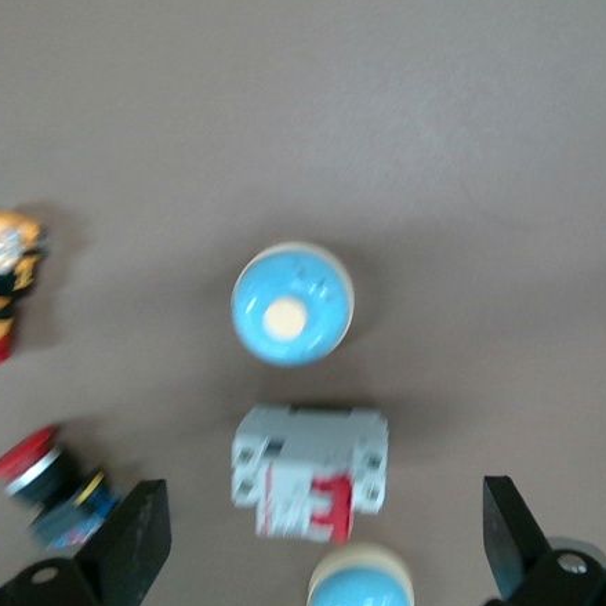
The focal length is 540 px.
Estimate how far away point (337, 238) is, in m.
0.288
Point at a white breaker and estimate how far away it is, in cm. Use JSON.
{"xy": [309, 467], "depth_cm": 24.3}
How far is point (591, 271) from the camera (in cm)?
29.2
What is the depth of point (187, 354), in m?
0.299
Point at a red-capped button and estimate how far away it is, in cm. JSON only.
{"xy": [15, 463], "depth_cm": 28.0}
